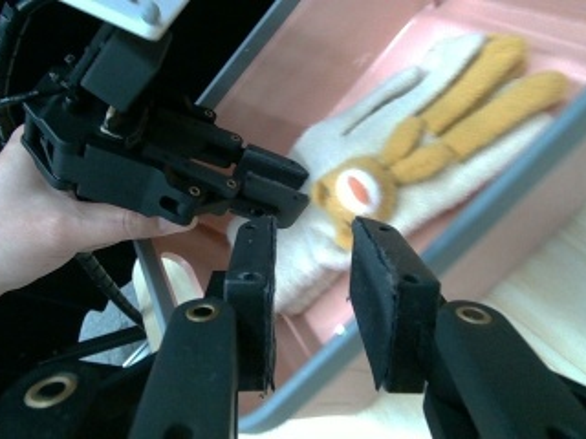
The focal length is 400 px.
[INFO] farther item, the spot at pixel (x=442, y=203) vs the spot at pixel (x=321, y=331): the spot at pixel (x=321, y=331)
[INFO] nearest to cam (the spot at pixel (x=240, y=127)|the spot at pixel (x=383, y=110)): the spot at pixel (x=383, y=110)
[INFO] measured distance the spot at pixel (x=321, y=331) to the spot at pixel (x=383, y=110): 5.3 inches
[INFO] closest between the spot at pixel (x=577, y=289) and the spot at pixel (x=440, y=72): the spot at pixel (x=577, y=289)
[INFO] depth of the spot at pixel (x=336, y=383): 6.3 inches
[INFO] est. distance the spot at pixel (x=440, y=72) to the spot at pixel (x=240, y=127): 5.2 inches
